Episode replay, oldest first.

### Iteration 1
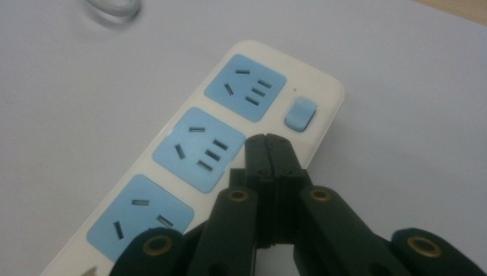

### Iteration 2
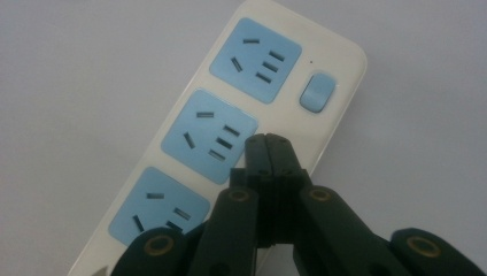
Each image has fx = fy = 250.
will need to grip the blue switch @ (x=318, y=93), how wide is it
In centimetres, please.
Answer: 1 centimetre
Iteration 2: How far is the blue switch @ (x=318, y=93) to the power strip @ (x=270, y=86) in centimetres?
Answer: 2 centimetres
